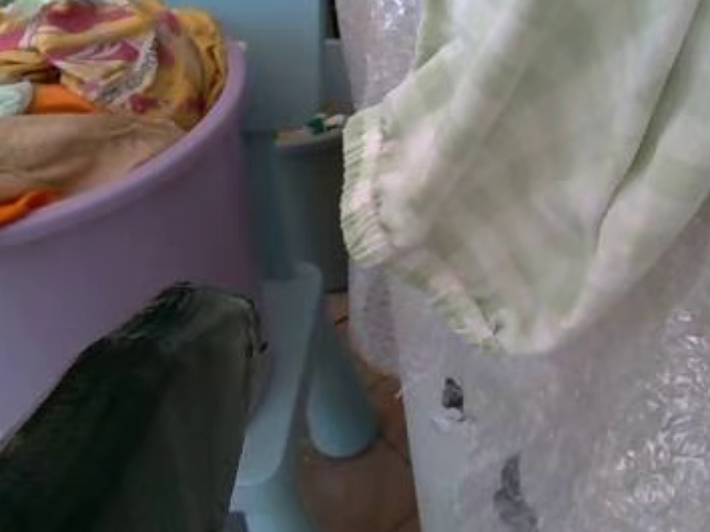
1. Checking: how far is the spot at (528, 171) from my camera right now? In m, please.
0.242 meters
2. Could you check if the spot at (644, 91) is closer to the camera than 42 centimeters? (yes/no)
Yes
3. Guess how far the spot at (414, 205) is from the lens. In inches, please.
10.3 inches
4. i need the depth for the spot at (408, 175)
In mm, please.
262 millimeters
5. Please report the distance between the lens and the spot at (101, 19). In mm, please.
604 millimeters
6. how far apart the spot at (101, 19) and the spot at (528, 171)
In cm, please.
45.2 centimeters
